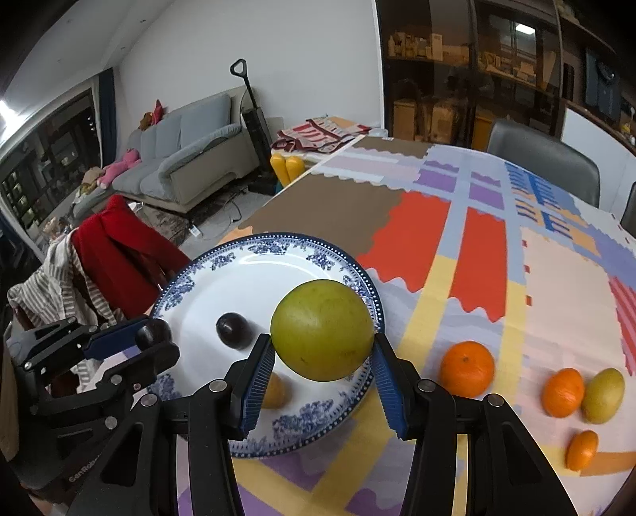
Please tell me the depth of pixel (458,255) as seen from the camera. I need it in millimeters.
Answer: 234 mm.
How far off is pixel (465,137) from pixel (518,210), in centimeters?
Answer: 87.1 cm.
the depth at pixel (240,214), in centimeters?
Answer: 171.8 cm.
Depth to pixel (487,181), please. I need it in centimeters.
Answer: 34.6 cm.
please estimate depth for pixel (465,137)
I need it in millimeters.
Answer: 864 mm.
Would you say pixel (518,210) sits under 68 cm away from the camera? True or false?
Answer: True.
